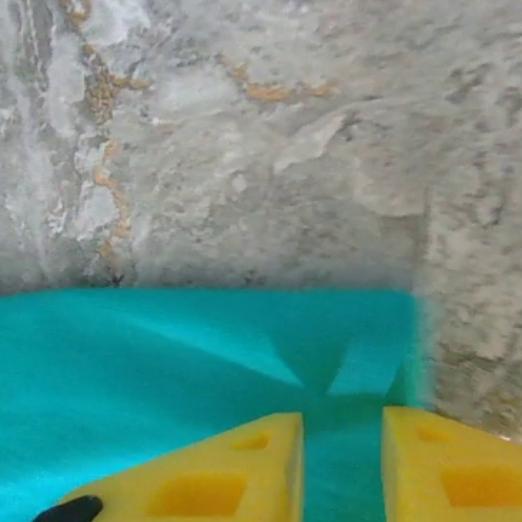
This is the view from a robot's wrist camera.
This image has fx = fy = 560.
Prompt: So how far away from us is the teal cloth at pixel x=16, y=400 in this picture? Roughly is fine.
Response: 0.11 metres

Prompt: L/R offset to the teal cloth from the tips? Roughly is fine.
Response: 0.07 metres left

